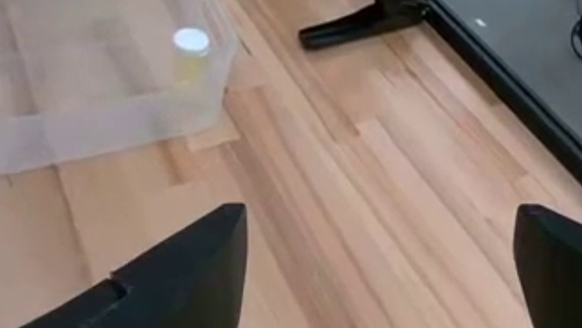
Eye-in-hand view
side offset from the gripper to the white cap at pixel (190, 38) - 0.119 metres to the left
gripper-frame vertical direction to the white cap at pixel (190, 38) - down
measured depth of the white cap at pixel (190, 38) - 0.441 metres
